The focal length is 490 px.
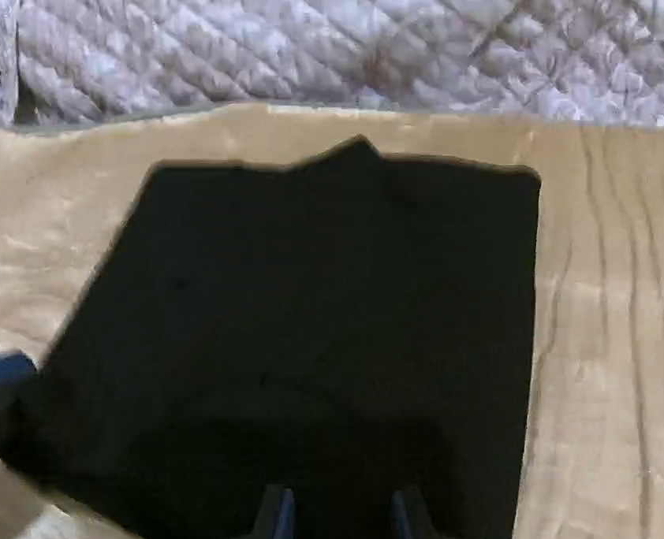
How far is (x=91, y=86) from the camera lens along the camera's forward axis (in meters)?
0.487

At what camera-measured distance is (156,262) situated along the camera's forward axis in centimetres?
20.6

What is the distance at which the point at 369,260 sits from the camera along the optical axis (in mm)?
182

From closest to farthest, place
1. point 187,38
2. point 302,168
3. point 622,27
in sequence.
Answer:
point 302,168 → point 622,27 → point 187,38

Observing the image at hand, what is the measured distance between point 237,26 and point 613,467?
43.9 centimetres

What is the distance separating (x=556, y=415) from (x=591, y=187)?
0.146 metres

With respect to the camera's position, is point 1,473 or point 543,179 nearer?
point 1,473

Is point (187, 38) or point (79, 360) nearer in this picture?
point (79, 360)

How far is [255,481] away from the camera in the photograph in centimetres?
13.5

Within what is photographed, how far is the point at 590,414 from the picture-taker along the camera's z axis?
0.141m

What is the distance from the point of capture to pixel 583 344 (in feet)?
0.534

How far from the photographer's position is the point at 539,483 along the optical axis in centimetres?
12.7

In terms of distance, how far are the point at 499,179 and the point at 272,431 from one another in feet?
0.482

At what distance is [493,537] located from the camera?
0.364 ft

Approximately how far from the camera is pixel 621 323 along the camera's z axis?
16.6cm

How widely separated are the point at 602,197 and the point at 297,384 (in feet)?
0.609

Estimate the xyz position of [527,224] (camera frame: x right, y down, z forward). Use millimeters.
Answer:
(79, -21, 188)

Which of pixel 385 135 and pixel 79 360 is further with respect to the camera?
pixel 385 135

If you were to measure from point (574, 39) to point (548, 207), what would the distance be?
0.202 metres

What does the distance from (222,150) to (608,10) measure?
317 mm

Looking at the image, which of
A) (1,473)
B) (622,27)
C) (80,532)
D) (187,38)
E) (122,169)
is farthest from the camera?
(187,38)

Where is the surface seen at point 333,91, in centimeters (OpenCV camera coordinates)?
(0.1, -15.7, 40.6)

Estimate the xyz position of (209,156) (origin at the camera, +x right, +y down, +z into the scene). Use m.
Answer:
(-0.090, -0.087, 0.351)
